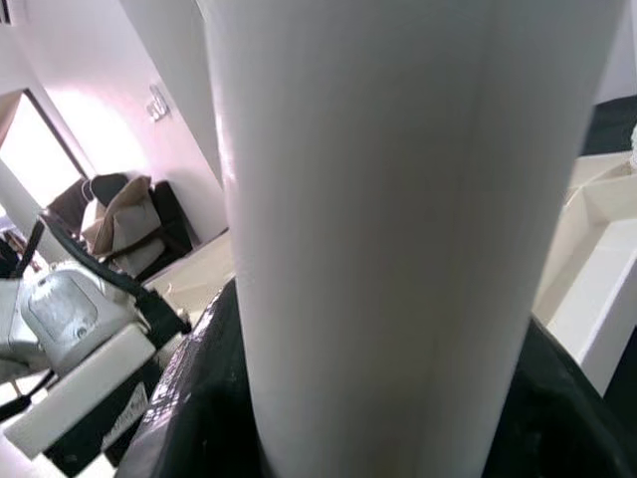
Estimate the distance from the camera to the surface at (x=440, y=189). Answer in cm.
Answer: About 4.9 cm
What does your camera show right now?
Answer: A smooth white tapered object fills the middle of the view up close, with a room behind it containing a cluttered chair, grey and white equipment on the left, and a white tray-like object on the right.
From where this photo was taken, how far away is the surface at (x=467, y=68)? Answer in cm.
Answer: About 4.4 cm
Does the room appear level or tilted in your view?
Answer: The room appears tilted.
depth from camera for the surface at (x=468, y=76)
Answer in cm.
Answer: About 4.4 cm
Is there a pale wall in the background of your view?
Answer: Yes, there is.
depth from camera for the point at (x=399, y=229)
Answer in cm.
Answer: About 5.1 cm
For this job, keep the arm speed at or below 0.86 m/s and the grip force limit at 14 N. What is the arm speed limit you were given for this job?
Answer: The arm speed limit is 0.86 m/s.
